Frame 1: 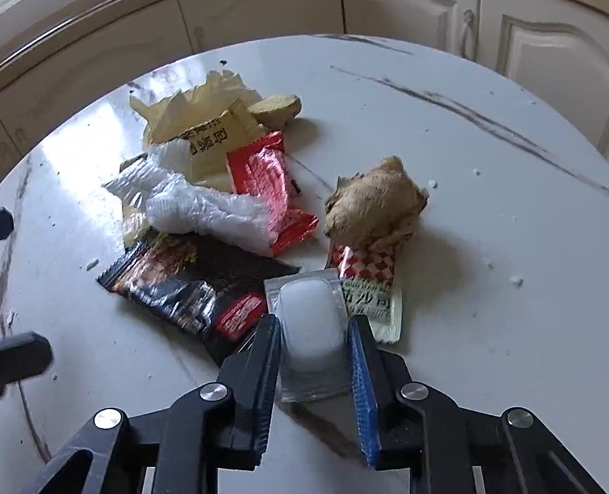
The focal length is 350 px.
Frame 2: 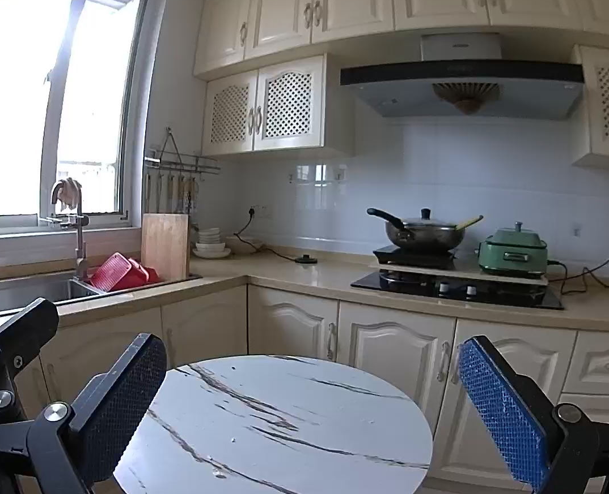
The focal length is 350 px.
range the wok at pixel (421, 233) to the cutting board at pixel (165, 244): 964 millimeters
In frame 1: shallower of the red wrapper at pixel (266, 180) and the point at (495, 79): the red wrapper at pixel (266, 180)
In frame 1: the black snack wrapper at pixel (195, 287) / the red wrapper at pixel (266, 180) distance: 66 millimeters
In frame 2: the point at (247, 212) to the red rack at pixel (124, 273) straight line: 1051 millimeters
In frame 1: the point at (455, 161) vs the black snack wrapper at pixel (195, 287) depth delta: 42 millimeters
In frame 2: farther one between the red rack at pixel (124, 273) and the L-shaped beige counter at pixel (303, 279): the L-shaped beige counter
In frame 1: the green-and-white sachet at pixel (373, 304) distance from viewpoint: 131 millimeters
